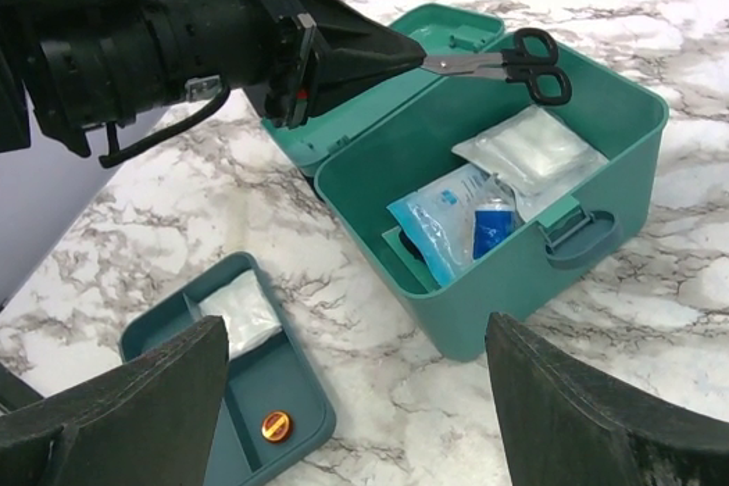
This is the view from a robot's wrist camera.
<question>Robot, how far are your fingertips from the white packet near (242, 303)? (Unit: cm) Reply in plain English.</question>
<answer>Right now, the white packet near (242, 303) is 40.3 centimeters from the gripper tips.</answer>
